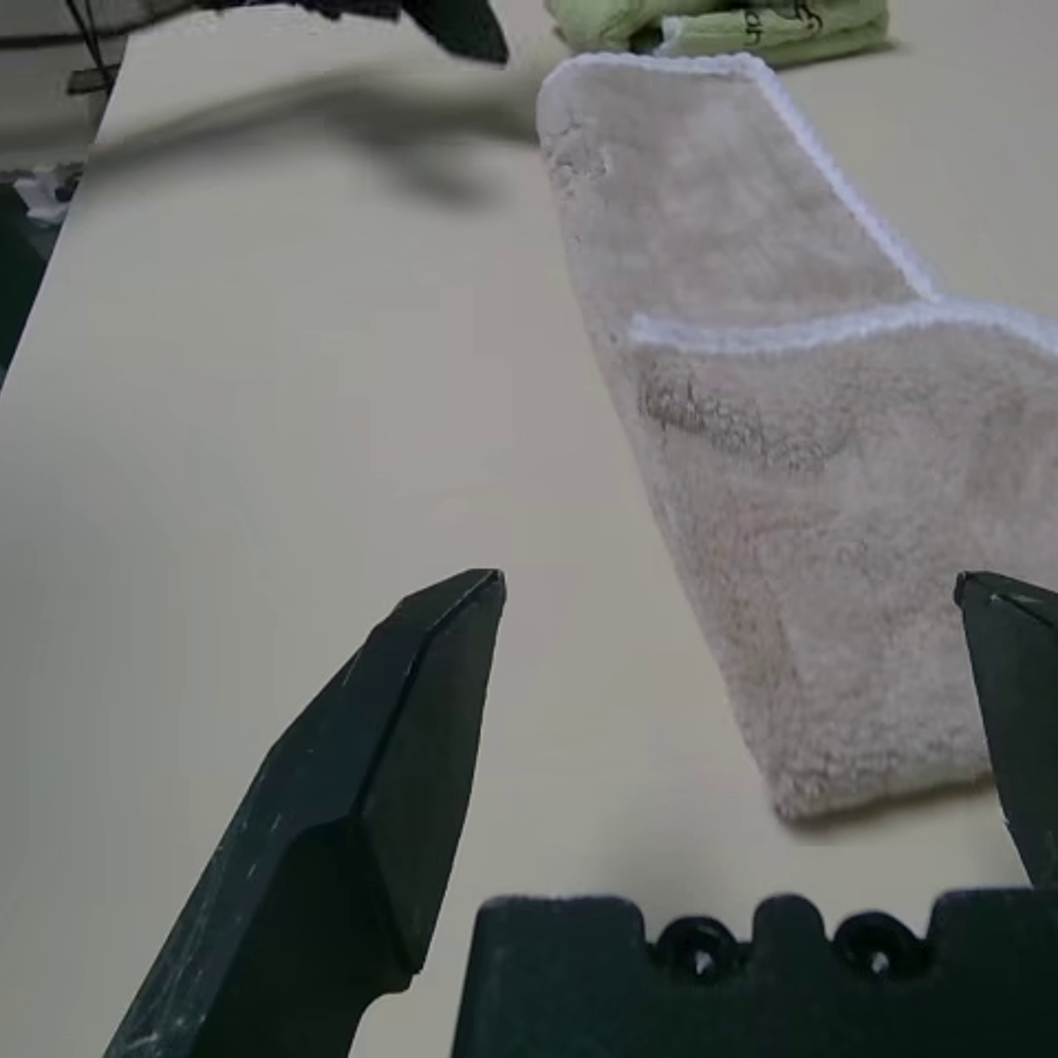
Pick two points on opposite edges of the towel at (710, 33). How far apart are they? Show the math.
True span ≈ 18.1 cm
Edges: (563, 33), (884, 33)
Span in pixels = 884 − 563 = 321 px
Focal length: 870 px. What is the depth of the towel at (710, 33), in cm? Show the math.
Depth = focal length × true span / span in pixels = 870 × 18.1 / 321 = 49.1 cm
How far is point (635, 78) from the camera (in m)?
0.388
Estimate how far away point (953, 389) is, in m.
0.239
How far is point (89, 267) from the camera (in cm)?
34.1
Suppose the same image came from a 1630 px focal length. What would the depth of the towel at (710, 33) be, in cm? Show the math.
Depth = focal length × true span / span in pixels = 1630 × 18.1 / 321 = 91.9 cm
